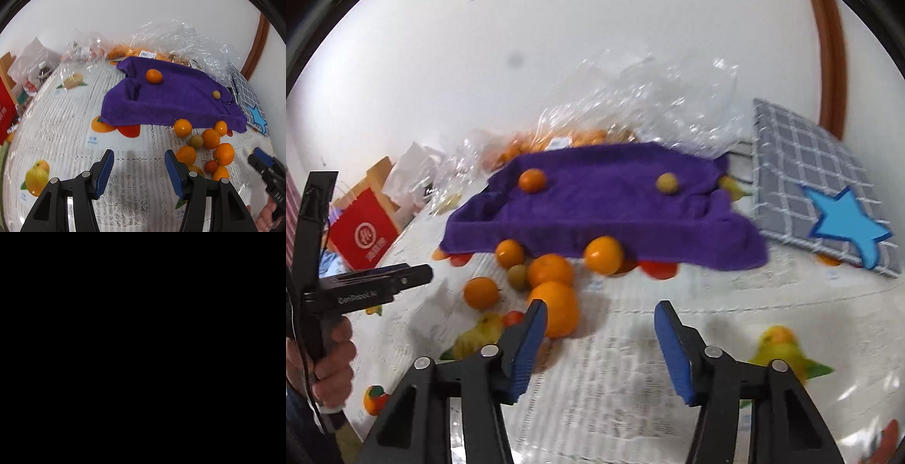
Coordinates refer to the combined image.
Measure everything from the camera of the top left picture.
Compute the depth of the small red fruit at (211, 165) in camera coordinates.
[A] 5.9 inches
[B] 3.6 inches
[A]
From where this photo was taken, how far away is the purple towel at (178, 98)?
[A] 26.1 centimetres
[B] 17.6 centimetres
[A]
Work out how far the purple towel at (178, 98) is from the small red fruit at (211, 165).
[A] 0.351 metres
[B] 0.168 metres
[B]
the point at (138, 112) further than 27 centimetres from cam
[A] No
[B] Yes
[A]
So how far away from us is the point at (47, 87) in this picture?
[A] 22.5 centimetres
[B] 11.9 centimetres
[A]
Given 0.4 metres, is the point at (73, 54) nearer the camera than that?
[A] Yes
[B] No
[A]
